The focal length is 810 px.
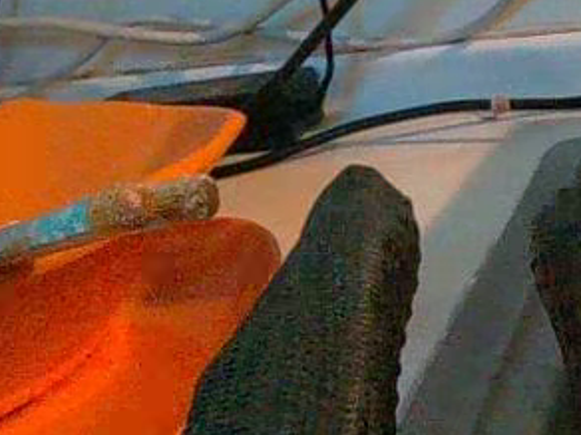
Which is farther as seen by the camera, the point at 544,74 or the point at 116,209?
the point at 544,74

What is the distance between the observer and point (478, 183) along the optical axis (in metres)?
0.318

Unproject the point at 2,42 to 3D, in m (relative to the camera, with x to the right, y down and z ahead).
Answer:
(-0.179, -0.112, 0.537)

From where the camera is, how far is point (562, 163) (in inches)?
12.23

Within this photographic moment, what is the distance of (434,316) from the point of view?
0.780 feet

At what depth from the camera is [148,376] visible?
23.7 centimetres

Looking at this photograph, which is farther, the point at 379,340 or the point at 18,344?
the point at 18,344

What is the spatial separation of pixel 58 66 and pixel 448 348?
0.383 metres

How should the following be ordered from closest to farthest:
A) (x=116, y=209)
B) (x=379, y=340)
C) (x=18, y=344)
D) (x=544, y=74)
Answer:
1. (x=379, y=340)
2. (x=116, y=209)
3. (x=18, y=344)
4. (x=544, y=74)

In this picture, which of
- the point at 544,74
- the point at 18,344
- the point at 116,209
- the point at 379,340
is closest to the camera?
the point at 379,340

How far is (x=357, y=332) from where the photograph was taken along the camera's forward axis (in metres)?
0.071

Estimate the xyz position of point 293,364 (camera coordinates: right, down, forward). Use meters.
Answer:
(0.001, 0.012, 0.068)

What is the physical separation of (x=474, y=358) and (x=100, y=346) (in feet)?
0.356

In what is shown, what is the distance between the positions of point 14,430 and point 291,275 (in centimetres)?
17.2

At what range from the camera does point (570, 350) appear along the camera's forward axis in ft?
0.288

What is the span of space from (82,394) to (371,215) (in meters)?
0.168

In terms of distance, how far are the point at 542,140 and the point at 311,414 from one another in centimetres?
30.8

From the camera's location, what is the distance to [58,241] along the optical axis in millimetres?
166

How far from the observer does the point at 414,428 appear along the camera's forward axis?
0.189m

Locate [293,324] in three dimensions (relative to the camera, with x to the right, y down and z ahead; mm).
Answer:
(1, 9, 72)

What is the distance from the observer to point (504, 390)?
0.194m

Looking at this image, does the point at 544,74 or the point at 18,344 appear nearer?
the point at 18,344

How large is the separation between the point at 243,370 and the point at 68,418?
6.77 inches
